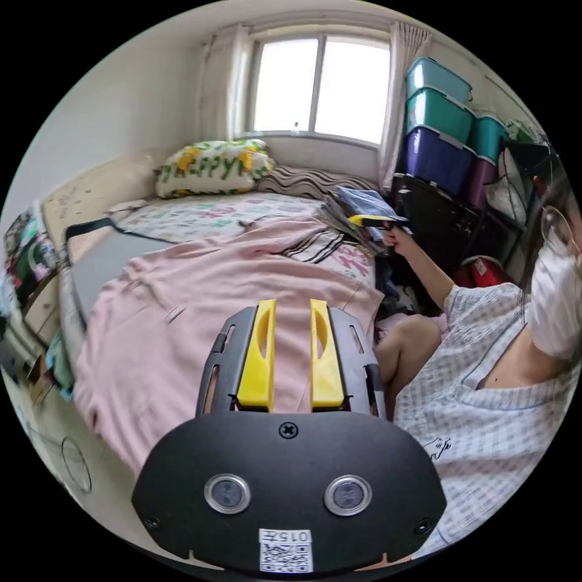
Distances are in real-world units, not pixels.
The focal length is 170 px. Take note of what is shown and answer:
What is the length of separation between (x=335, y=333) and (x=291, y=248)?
0.502 metres

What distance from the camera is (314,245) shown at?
1.941 feet

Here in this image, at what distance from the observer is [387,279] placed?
2.337 feet

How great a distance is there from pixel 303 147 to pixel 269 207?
0.899m

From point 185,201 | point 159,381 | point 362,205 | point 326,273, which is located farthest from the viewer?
point 185,201

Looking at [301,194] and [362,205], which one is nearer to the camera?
[362,205]

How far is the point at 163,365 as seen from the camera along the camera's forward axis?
236 mm

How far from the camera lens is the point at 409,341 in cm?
38.8

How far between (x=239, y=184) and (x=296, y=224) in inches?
34.01

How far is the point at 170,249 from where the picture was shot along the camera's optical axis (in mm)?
458

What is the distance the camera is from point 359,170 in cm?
116.9

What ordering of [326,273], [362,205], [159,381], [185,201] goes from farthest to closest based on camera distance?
[185,201] > [362,205] > [326,273] > [159,381]

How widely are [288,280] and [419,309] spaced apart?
89.3 cm

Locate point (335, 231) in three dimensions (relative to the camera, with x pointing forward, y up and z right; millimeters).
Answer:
(698, 286, 180)

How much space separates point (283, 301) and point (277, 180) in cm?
125.3

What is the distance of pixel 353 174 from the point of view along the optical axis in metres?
1.200

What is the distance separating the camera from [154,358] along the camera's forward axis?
24.0 centimetres

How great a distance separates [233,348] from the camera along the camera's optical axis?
0.268ft

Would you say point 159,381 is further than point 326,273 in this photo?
No

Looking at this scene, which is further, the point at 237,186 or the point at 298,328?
the point at 237,186

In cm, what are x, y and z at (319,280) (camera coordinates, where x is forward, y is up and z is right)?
(42.0, 4.1, 6.4)

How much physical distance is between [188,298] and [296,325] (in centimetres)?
25.2

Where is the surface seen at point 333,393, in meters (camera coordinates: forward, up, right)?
(0.062, -0.040, 0.016)
